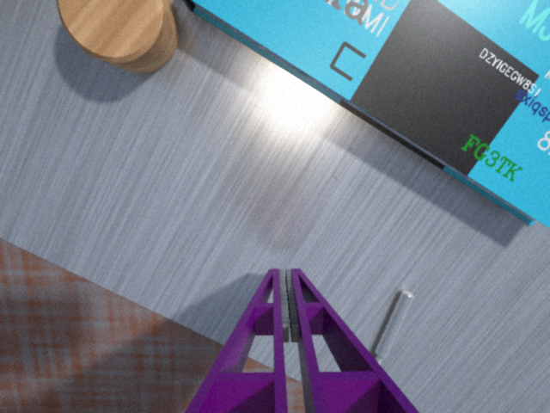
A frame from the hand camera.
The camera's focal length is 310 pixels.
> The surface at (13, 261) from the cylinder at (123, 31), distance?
About 11 cm
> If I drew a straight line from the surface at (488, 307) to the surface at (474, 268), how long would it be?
About 2 cm
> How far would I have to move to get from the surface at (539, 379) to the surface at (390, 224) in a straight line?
About 12 cm
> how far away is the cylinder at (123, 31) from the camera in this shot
About 9 cm
